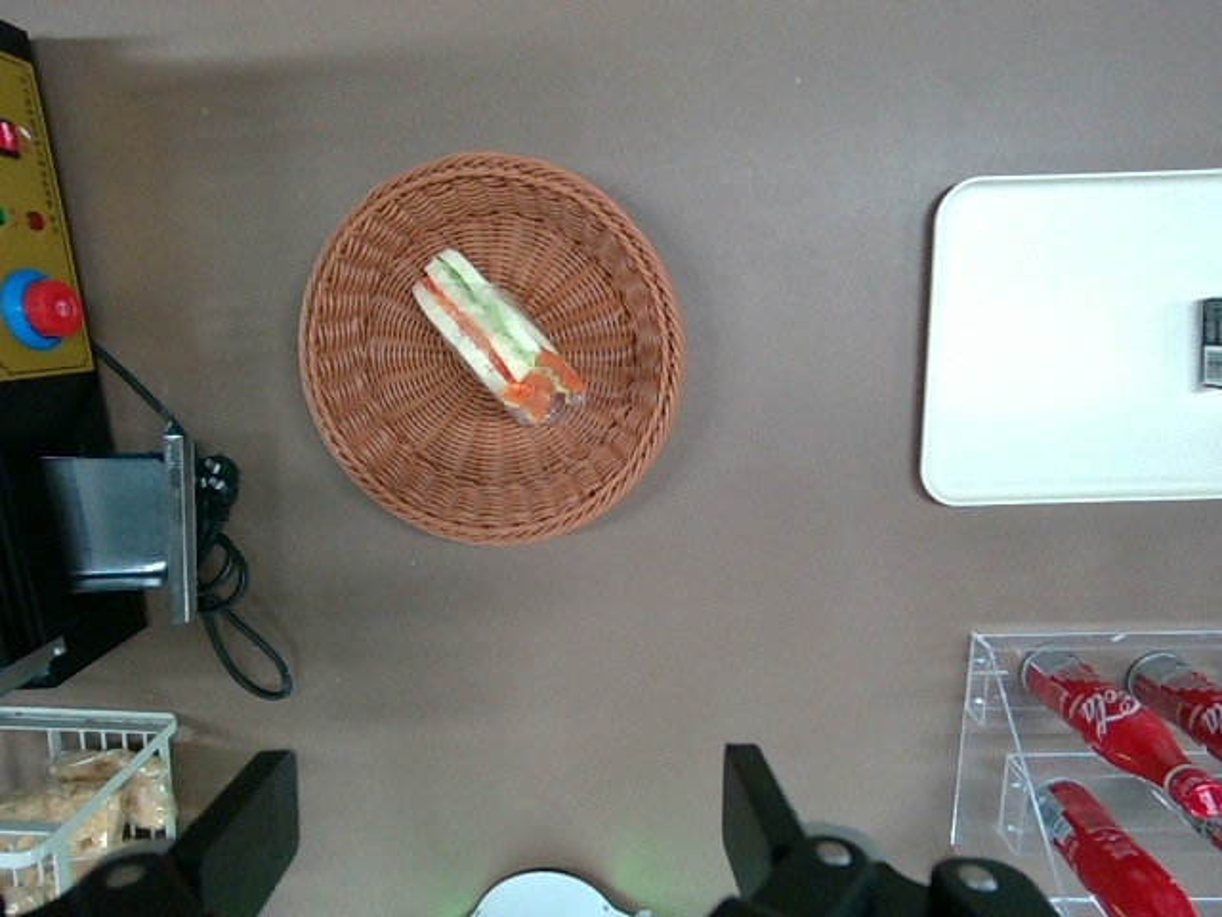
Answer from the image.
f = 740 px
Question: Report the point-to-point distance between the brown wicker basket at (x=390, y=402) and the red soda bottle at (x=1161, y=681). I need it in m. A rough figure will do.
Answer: 0.70

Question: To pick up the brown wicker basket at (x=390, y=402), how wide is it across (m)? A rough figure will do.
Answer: 0.29

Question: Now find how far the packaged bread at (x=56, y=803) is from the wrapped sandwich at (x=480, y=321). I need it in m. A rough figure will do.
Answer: 0.55

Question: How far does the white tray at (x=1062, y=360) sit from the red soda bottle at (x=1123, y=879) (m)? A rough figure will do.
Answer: 0.39

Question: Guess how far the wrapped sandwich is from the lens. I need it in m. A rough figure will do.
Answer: 0.51

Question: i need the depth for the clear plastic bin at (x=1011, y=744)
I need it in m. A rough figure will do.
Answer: 0.68

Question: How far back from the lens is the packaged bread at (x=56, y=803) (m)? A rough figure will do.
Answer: 0.62

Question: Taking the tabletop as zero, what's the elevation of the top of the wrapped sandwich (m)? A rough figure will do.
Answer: 0.12

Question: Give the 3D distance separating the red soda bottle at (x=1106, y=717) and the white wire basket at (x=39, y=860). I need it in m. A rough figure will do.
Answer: 0.80

